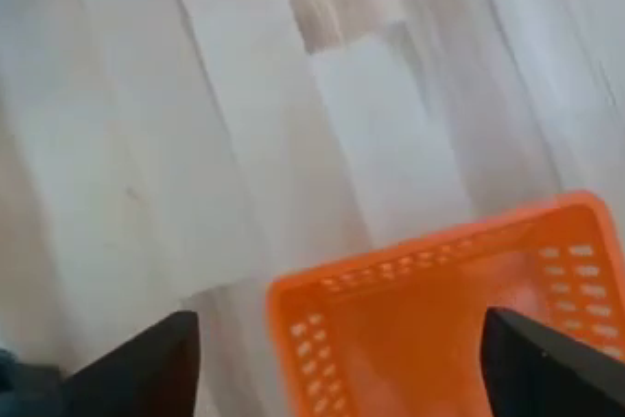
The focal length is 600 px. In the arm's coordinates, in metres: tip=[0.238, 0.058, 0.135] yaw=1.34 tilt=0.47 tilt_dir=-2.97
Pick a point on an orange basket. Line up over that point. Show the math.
Orange basket: at (377, 316)
Where the gripper would land: (380, 306)
Offset right in the image ≈ -0.001 m
Offset up in the image ≈ -0.003 m
Image right, in the arm's axes = (cos(yaw), sin(yaw)) = (cos(1.34), sin(1.34)) = (0.229, 0.973)
Image up, in the arm's axes = (-sin(yaw), cos(yaw)) = (-0.973, 0.229)
Move = offset right × image right + offset up × image up = -0.001 × (0.229, 0.973) + (-0.003) × (-0.973, 0.229) = (0.003, -0.002) m
New position = tip + move = (0.238, 0.058) + (0.003, -0.002) = (0.241, 0.056) m
Length of the move = √(0.003² + (-0.002)²) = 0.004 m
Lined up to begin with (within 0.02 m)? 0.004 < 0.02, so yes
